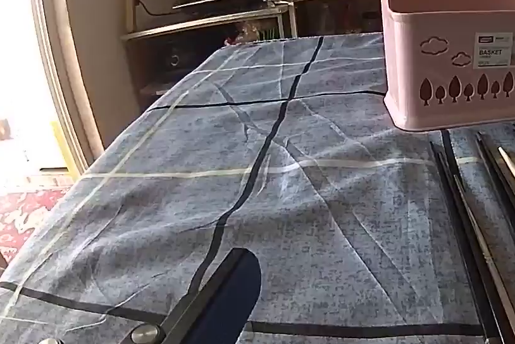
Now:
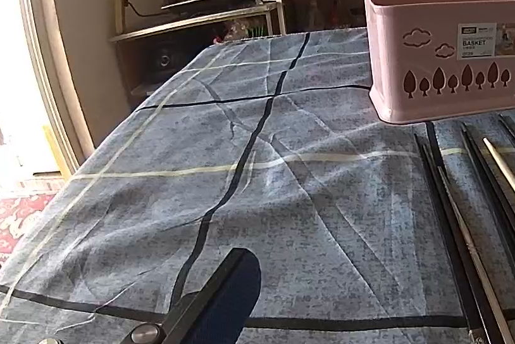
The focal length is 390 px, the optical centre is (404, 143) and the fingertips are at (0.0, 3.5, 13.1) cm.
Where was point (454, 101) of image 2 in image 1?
[469, 110]
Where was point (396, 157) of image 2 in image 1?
[412, 165]
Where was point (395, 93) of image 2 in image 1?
[410, 100]
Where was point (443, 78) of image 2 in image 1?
[459, 86]
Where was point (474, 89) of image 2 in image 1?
[490, 97]
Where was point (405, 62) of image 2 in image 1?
[422, 70]
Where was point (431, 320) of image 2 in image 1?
[448, 329]
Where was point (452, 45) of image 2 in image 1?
[468, 54]
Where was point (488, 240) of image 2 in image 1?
[504, 250]
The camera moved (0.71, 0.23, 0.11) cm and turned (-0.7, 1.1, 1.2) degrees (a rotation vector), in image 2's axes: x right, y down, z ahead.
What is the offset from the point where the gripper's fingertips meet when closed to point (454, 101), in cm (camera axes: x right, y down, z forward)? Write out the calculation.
Match in image 1: (469, 110)
Lens distortion: small
Without the rotation = (469, 110) rotated by (0.7, -1.1, -1.2) degrees = (461, 104)
Parallax in x = 461 − 454 = 7 px, too small to triangulate
Estimated depth ≈ 37.2 cm
Right of the camera = (x − centre x) × depth / focal length = (454 − 404) × 37.2 / 390 = 4.8 cm
Down from the camera = (y − centre y) × depth / focal length = (101 − 143) × 37.2 / 390 = -4.0 cm
From the fingertips = (right, down, depth) − fingertips = (4.8, -4.0, 37.2) − (0.0, 3.5, 13.1) = (4.8, -7.5, 24.1) cm
Is that point where the fingertips would close? no
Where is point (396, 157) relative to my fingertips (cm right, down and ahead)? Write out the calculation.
Match in image 1: (412, 165)
Lens distortion: small
Without the rotation = (412, 165) rotated by (0.7, -1.1, -1.2) degrees = (405, 160)
Parallax in x = 405 − 396 = 9 px, too small to triangulate
Estimated depth ≈ 30.6 cm
Right of the camera = (x − centre x) × depth / focal length = (396 − 404) × 30.6 / 390 = -0.6 cm
Down from the camera = (y − centre y) × depth / focal length = (157 − 143) × 30.6 / 390 = 1.1 cm
From the fingertips = (right, down, depth) − fingertips = (-0.6, 1.1, 30.6) − (0.0, 3.5, 13.1) = (-0.6, -2.4, 17.5) cm
Is that point where the fingertips would close? no
